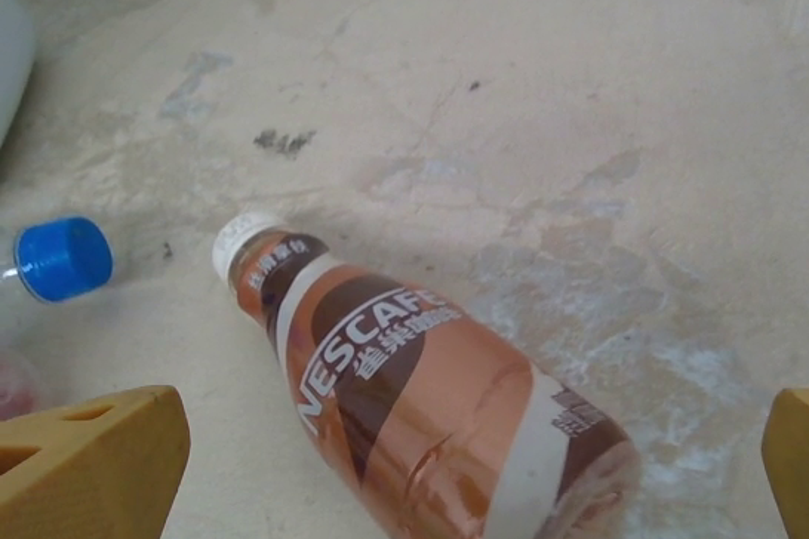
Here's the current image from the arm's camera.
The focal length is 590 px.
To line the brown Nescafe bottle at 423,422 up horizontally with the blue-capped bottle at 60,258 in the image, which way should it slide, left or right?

left

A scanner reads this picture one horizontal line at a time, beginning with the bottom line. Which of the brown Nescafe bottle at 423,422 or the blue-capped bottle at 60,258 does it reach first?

the brown Nescafe bottle

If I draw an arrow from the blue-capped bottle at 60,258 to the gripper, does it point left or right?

right

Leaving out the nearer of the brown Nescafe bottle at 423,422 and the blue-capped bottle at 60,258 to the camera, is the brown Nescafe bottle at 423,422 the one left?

no

